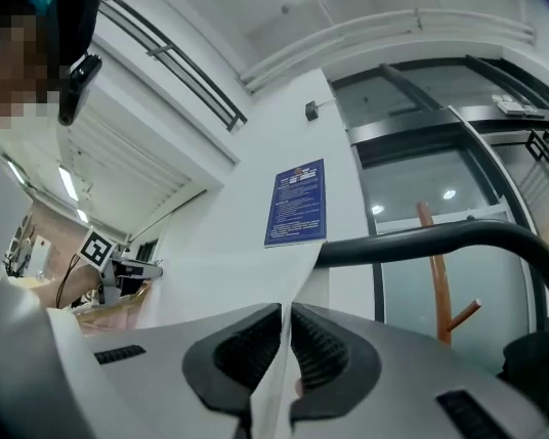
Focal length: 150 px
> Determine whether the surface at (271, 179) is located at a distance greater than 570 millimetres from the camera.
Yes.
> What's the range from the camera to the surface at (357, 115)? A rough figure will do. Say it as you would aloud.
One thousand four hundred forty-eight millimetres.
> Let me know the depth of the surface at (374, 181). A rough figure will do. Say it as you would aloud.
Nine hundred fifty-two millimetres.
